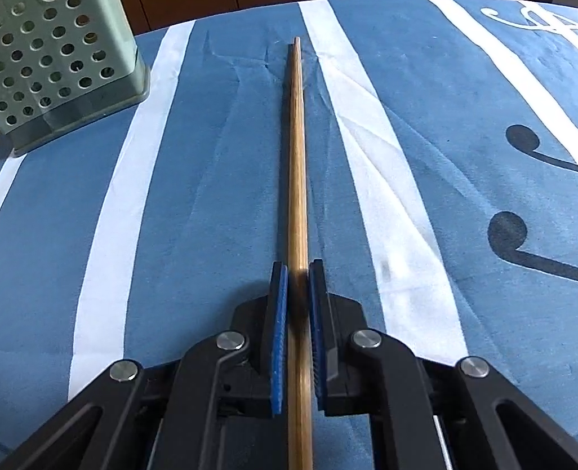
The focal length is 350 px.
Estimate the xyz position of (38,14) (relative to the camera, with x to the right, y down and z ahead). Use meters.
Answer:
(-0.157, -0.126, 0.138)

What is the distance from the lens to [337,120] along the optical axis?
182mm

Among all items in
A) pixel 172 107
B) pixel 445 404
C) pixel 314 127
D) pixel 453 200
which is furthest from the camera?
pixel 172 107

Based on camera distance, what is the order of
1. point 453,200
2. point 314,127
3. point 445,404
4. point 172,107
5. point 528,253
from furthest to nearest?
point 172,107, point 314,127, point 453,200, point 528,253, point 445,404

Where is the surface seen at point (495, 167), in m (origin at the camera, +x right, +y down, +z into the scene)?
(0.104, -0.031, 0.151)

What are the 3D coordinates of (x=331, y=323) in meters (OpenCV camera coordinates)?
(0.011, 0.023, 0.089)

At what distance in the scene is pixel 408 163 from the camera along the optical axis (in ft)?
0.525

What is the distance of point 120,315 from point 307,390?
0.084 meters

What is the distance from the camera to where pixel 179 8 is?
43.44 inches

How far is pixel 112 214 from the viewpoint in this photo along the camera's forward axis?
0.546ft

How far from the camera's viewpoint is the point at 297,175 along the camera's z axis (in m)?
0.156

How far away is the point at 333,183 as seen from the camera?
0.159 metres

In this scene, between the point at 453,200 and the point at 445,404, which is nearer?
the point at 445,404

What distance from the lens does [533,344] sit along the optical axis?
0.346 ft

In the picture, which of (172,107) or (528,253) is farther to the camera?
(172,107)

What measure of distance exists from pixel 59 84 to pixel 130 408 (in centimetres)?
22.3

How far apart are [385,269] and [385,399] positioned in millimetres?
75

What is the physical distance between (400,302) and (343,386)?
6.1 cm

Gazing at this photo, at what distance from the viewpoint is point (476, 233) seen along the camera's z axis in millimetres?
135

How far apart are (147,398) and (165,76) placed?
0.235 metres

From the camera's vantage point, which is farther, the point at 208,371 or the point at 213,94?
the point at 213,94

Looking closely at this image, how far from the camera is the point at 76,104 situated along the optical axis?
8.01 inches

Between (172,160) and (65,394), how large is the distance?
134mm
